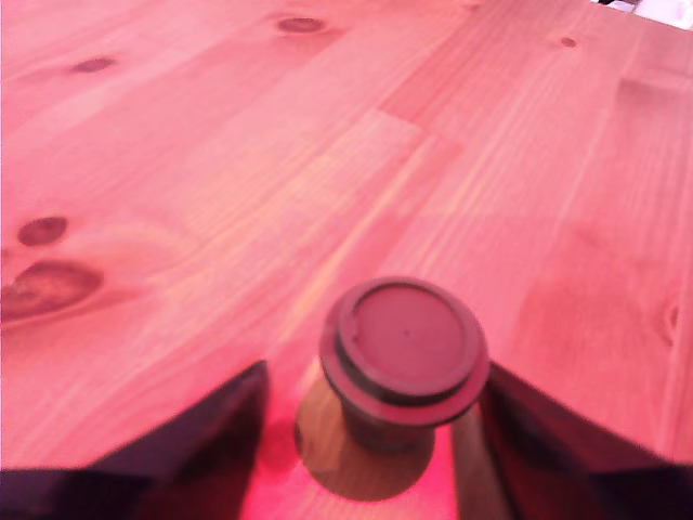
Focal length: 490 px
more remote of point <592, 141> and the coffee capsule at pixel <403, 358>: Point <592, 141>
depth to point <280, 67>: 24.8 cm
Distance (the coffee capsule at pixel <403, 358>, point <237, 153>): 13.2 cm
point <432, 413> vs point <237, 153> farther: Point <237, 153>
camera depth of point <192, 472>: 8.7 cm
